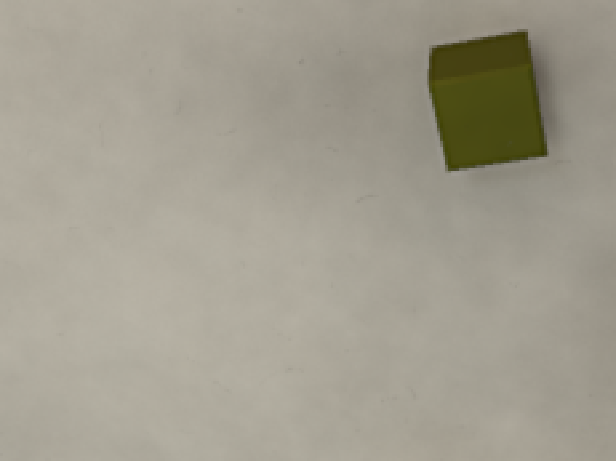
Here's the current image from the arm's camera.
<question>Okay, the spot at column 356, row 225 versus the cube near column 486, row 102: which one's closer to the camera?</question>
<answer>the cube near column 486, row 102</answer>
<question>Estimate the camera's range to the spot at column 292, row 219.</question>
<answer>33.8cm</answer>
<question>Give me the direct distance from the cube near column 486, row 102 to the spot at column 190, row 225.</question>
<answer>12.5cm</answer>
<question>I want to know how far the spot at column 292, row 219 is from the spot at column 542, row 329.</question>
<answer>9.9cm</answer>
<question>Of the spot at column 140, row 446 and the spot at column 190, row 225, is the latter farther from the camera? (Y/N)</question>
<answer>N</answer>
<question>How far off is the spot at column 124, row 1 from whoever took this picture?</question>
<answer>30.2cm</answer>
<question>Say the depth of the spot at column 52, row 166.</question>
<answer>34.1cm</answer>
<question>Camera distance of the spot at column 542, row 329?</question>
<answer>34.7cm</answer>
